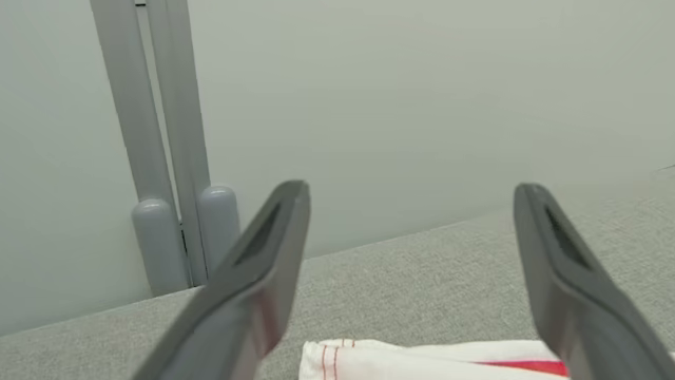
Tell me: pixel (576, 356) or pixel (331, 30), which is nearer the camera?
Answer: Pixel (576, 356).
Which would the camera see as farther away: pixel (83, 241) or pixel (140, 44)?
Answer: Pixel (83, 241).
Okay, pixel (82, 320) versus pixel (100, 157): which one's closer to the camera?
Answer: Pixel (82, 320).
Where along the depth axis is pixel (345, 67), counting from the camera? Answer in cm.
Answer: 58.2 centimetres.
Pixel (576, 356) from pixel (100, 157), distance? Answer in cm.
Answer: 53.9 centimetres.
